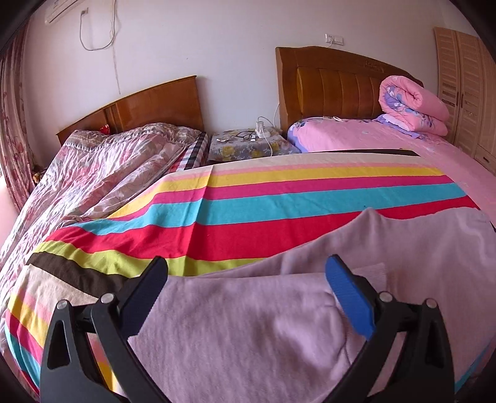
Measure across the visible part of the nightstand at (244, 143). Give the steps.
Actual span ≈ 47.8 cm
Edge pixels: (210, 148), (284, 139)
Span in pixels = √((284 − 210)² + (148 − 139)²) = 75 px
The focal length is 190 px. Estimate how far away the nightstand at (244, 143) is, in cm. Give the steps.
Depth = focal length × actual span ÷ span in pixels = 190 × 47.8 ÷ 75 = 121.1 cm
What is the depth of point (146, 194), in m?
0.43
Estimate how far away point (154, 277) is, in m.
0.09
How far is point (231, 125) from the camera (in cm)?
144.6
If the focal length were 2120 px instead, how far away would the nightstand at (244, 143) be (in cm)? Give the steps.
Depth = focal length × actual span ÷ span in pixels = 2120 × 47.8 ÷ 75 = 1351.1 cm
